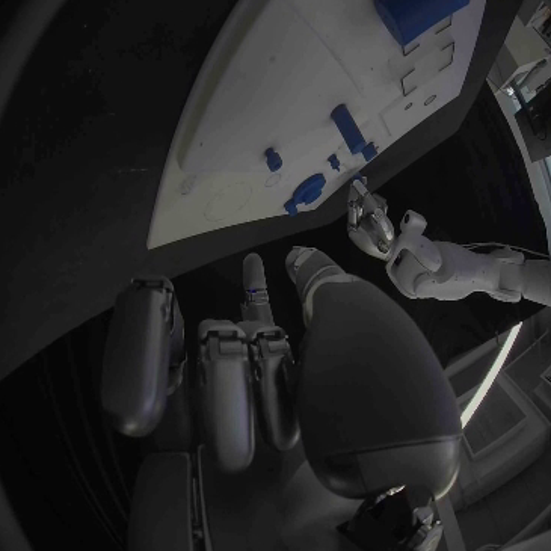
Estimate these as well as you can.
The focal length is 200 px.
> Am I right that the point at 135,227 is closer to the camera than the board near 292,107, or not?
No
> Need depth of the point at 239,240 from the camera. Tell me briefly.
38.9 cm, roughly.
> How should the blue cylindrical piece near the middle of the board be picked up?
It should be grasped gently around its sides with the fingertips, taking care not to knock the neighbouring blue pieces.
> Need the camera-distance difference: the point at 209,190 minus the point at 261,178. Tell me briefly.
Looks like -3.8 cm.
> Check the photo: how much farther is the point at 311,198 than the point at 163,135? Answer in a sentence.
The point at 311,198 sits 21.5 cm further back.
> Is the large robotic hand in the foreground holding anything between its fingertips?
No, nothing is visible between the fingertips of the foreground hand.
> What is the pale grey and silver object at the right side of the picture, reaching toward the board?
A robotic arm and hand
